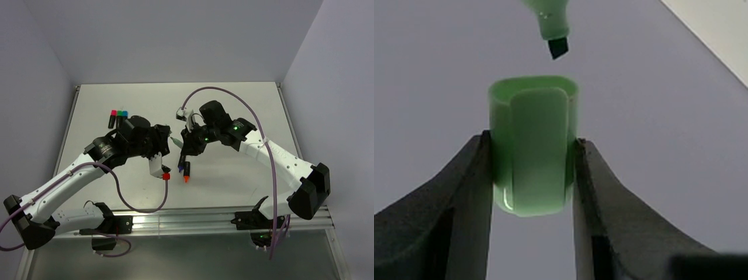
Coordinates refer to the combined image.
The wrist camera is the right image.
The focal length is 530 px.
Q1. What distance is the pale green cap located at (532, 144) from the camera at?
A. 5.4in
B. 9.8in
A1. A.

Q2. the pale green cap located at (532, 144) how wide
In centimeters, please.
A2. 2.1cm

